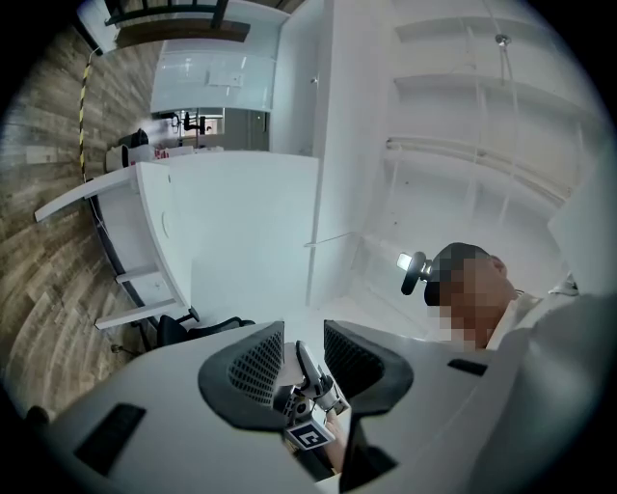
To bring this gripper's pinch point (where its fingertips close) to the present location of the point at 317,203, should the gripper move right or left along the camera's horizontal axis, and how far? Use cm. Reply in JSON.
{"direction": "right", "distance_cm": 8.9}

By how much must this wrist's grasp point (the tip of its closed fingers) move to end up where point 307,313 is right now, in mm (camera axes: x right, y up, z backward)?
(-53, -1160, -2419)

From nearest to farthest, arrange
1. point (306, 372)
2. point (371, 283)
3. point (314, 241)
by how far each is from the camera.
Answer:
point (306, 372)
point (314, 241)
point (371, 283)

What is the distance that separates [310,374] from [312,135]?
4.004 meters

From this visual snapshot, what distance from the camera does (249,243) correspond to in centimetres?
143.1

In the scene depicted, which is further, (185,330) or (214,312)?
(214,312)

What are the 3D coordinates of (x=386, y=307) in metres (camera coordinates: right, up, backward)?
(1.417, -1.116, -2.398)

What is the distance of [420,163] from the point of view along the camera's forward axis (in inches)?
63.32

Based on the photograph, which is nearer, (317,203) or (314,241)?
(317,203)

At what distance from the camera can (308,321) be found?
2.395m

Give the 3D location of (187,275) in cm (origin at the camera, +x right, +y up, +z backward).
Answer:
(-90.0, -20.9, -87.8)

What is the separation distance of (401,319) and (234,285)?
2.715 meters

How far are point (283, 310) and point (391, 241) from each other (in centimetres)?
214.7

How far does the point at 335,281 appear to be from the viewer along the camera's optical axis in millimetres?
2580

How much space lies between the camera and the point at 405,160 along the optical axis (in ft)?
5.821

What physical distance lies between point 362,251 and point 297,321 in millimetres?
1708

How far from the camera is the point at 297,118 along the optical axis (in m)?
2.671

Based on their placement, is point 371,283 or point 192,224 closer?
point 192,224

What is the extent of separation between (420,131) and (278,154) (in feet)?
6.780

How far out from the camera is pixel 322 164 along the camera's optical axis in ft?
4.891

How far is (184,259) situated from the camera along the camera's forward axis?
2.949ft

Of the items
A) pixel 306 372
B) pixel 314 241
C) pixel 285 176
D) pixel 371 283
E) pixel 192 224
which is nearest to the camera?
pixel 306 372

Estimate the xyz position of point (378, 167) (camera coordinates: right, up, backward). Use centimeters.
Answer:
(109.0, 126.5, -200.8)

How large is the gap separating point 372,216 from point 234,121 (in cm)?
558.9

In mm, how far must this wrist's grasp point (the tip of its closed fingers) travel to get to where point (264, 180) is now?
1396

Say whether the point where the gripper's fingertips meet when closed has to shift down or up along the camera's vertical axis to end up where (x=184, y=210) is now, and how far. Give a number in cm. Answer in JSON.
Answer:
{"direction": "up", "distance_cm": 35.0}

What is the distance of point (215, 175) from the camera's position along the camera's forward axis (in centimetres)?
99.0
